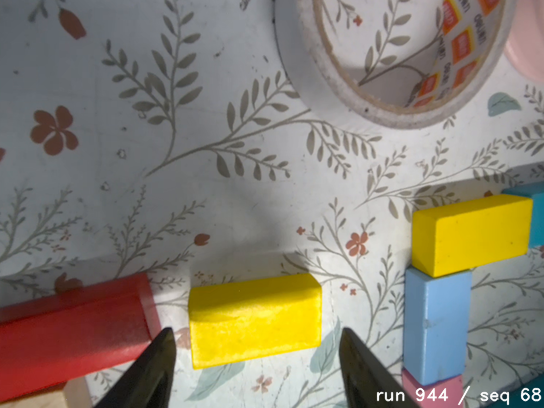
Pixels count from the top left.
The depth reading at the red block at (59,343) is 8.7 centimetres.
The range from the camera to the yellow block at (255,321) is 10.5 centimetres.
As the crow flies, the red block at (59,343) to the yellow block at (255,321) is 7.6 centimetres.
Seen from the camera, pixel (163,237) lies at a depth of 10.4 centimetres.
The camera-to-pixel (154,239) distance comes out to 10.3 centimetres.
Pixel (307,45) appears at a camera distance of 8.4 centimetres.
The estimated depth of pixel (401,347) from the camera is 15.2 centimetres.
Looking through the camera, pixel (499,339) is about 17.3 centimetres away.
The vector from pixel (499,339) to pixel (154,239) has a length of 22.5 centimetres.
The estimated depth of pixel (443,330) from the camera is 13.7 centimetres.
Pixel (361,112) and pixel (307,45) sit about 2.9 centimetres from each other.
